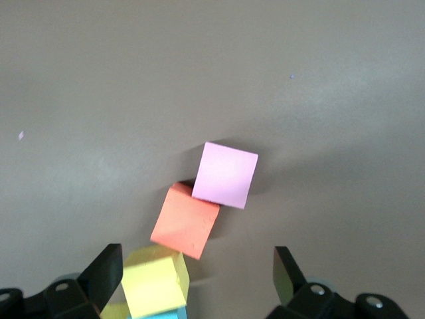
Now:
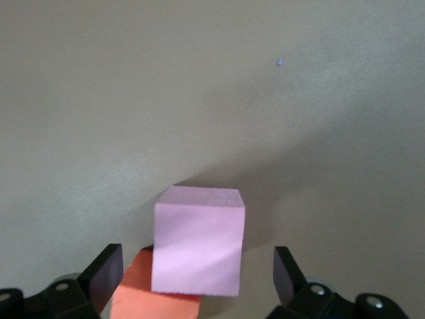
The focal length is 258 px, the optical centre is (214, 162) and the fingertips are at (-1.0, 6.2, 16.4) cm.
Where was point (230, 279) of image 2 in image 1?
[240, 196]
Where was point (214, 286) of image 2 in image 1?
[229, 199]
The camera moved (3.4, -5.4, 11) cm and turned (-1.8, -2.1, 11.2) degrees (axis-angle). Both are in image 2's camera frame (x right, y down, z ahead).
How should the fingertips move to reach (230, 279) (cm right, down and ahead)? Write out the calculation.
Match in image 1: (240, 196)
Lens distortion: small
Corrected for the turn = (240, 196) rotated by (1.8, 2.1, -11.2) degrees = (255, 181)
Parallax in y = 181 - 279 = -98 px
Pixels from centre = 181 - 162 = 19 px
Depth = (focal length * move down - pixels from centre * move ahead) / parallax = (258 * (-5.4) - 19 * 11) / (-98) = (-1393.2 - 209) / (-98) = -1602.2 / (-98) = 16.3 cm
Right of the camera = (x - centre x) * depth / focal length = (230 - 214) * 16.3 / 258 = 1.0 cm
Down from the camera = (y - centre y) * depth / focal length = (279 - 162) * 16.3 / 258 = 7.4 cm
Offset = (right, down, depth) - fingertips = (1.0, 7.4, 16.3) - (-1.0, 6.2, 16.4) = (2.0, 1.2, -0.1) cm
If I closed now, would that point be between the fingertips? maybe
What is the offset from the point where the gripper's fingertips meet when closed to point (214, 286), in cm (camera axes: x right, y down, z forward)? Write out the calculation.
Match in image 1: (229, 199)
Lens distortion: small
Corrected for the turn = (229, 199) rotated by (1.8, 2.1, -11.2) degrees = (244, 186)
Parallax in y = 186 - 286 = -100 px
Pixels from centre = 186 - 162 = 24 px
Depth = (focal length * move down - pixels from centre * move ahead) / parallax = (258 * (-5.4) - 24 * 11) / (-100) = (-1393.2 - 264) / (-100) = -1657.2 / (-100) = 16.6 cm
Right of the camera = (x - centre x) * depth / focal length = (214 - 214) * 16.6 / 258 = 0.0 cm
Down from the camera = (y - centre y) * depth / focal length = (286 - 162) * 16.6 / 258 = 8.0 cm
Offset = (right, down, depth) - fingertips = (0.0, 8.0, 16.6) - (-1.0, 6.2, 16.4) = (1.0, 1.8, 0.2) cm
If I closed now, would that point be between the fingertips? maybe
